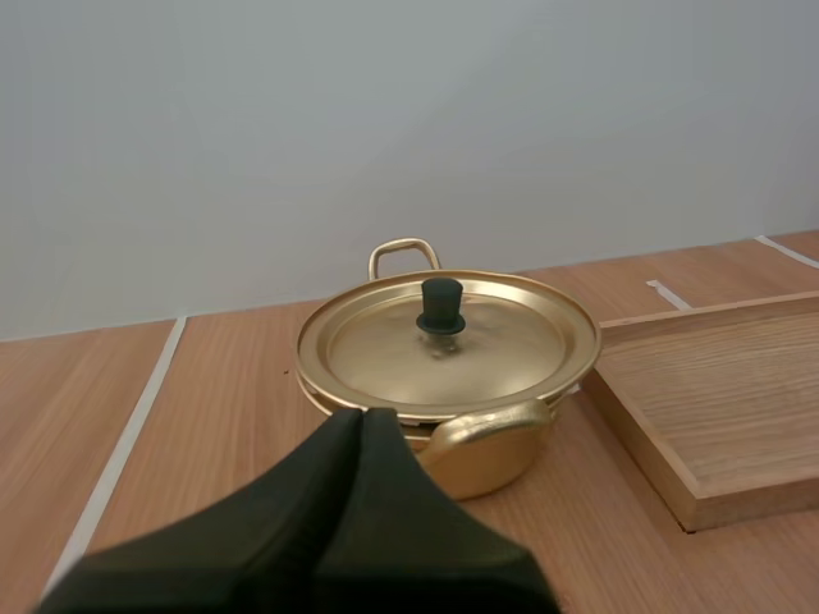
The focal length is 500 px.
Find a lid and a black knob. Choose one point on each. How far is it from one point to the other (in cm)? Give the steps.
Lid: pixel (437, 344), depth ≈ 27.4 cm
Black knob: pixel (442, 319), depth ≈ 27.7 cm
Gap across the image ≈ 1.4 cm
Depth gap = 27.7 - 27.4 = 0.3 cm
Distance = √(gap across the image² + depth gap²) = √(1.4² + 0.3²) = 1.4 cm
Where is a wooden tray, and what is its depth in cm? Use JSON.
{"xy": [707, 393], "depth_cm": 32.0}
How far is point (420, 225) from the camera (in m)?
0.47
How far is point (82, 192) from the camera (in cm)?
40.8
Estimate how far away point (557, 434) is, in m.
0.31
